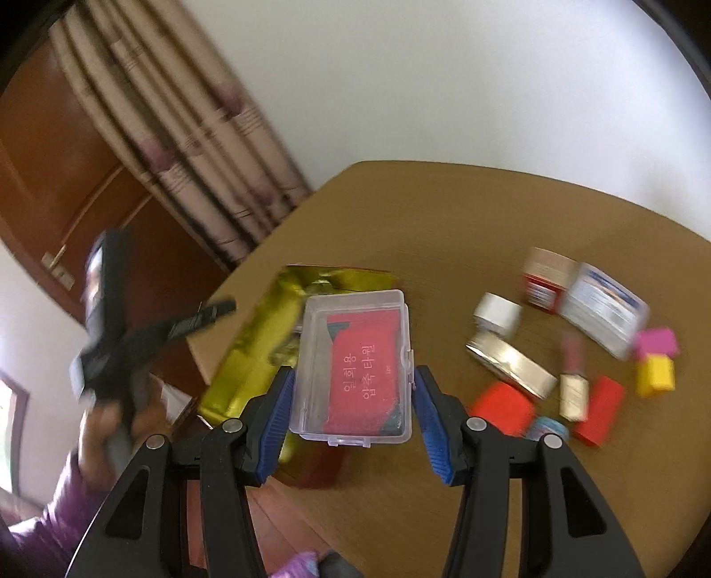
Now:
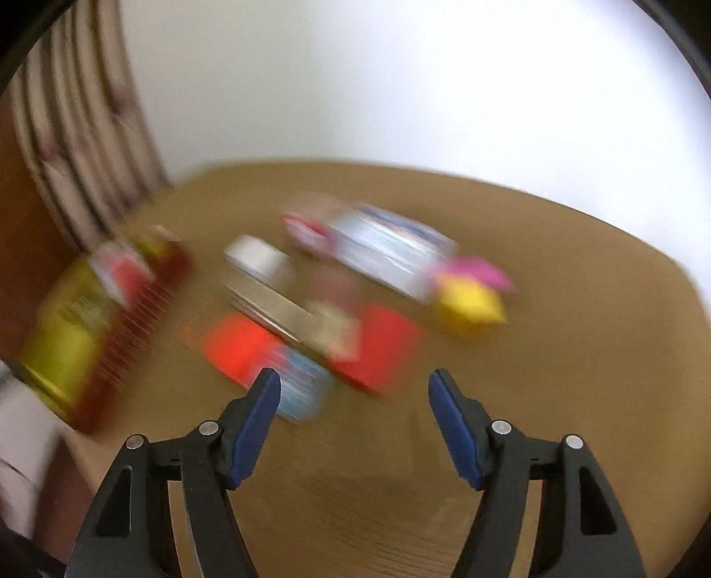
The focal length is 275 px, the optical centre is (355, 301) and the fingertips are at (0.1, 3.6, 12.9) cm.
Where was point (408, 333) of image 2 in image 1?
[619, 397]
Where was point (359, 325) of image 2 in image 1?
[586, 386]
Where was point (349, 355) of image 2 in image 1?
[582, 416]
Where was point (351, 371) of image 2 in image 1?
[580, 429]
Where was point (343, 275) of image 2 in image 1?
[568, 332]
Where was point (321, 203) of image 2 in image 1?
[560, 266]
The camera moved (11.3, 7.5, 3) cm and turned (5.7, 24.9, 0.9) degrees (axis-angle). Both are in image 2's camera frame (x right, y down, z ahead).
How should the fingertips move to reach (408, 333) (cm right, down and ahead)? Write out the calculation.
Match in image 1: (619, 397)
Lens distortion: too large to triangulate
Depth ≈ 18.1 cm
Right of the camera = (x - centre x) · depth / focal length = (408 - 355) · 18.1 / 275 = 3.5 cm
Down from the camera = (y - centre y) · depth / focal length = (333 - 301) · 18.1 / 275 = 2.1 cm
From the fingertips = (right, down, depth) - fingertips = (3.5, 2.1, 18.1) - (0.1, 3.6, 12.9) = (3.4, -1.5, 5.2) cm
Between the fingers? no
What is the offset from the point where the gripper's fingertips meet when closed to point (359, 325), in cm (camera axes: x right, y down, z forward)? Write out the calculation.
Match in image 1: (586, 386)
Lens distortion: too large to triangulate
Depth ≈ 18.8 cm
Right of the camera = (x - centre x) · depth / focal length = (359 - 355) · 18.8 / 275 = 0.3 cm
Down from the camera = (y - centre y) · depth / focal length = (325 - 301) · 18.8 / 275 = 1.6 cm
From the fingertips = (right, down, depth) - fingertips = (0.3, 1.6, 18.8) - (0.1, 3.6, 12.9) = (0.2, -2.0, 5.9) cm
Between the fingers? no
